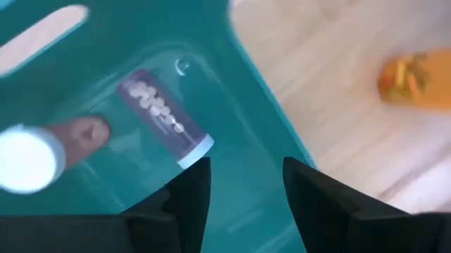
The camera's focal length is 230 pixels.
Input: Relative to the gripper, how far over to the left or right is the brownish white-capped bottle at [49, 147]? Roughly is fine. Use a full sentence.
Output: The lateral offset of the brownish white-capped bottle at [49, 147] from the gripper fingertips is 8 centimeters to the left.
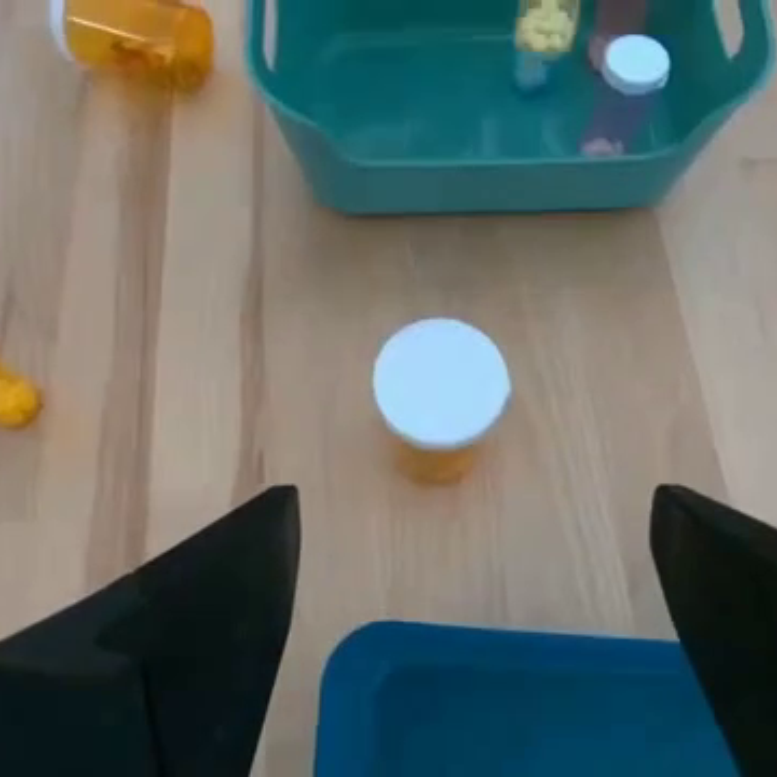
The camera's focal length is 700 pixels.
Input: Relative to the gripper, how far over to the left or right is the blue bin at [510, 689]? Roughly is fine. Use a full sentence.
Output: The lateral offset of the blue bin at [510, 689] from the gripper fingertips is 3 centimeters to the right.
